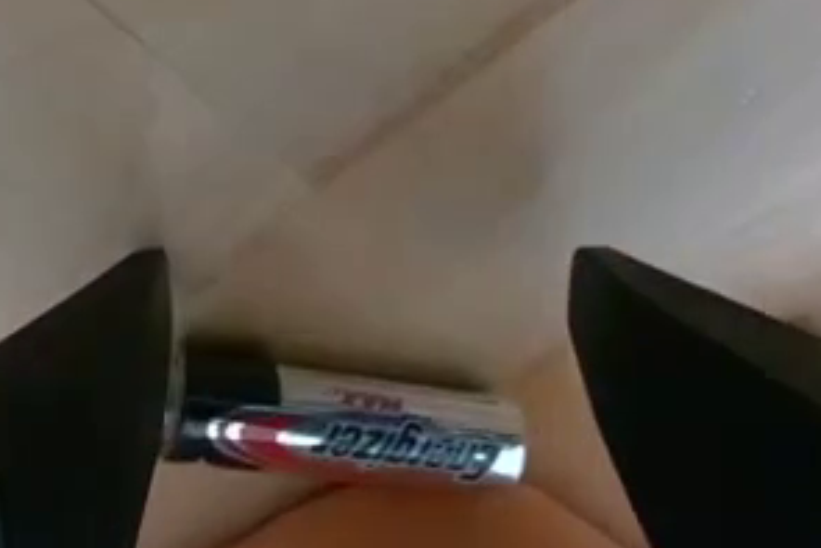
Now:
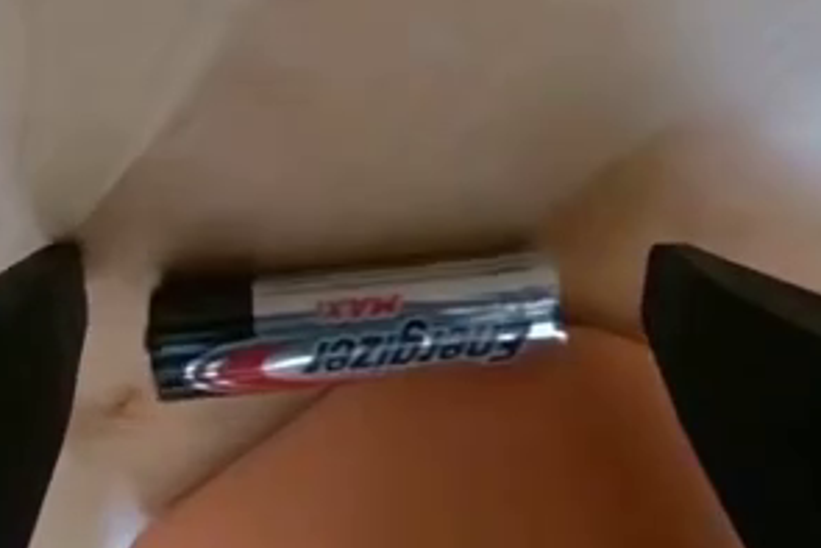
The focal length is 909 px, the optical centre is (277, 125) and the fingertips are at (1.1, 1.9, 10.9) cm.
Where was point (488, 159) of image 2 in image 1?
[463, 318]
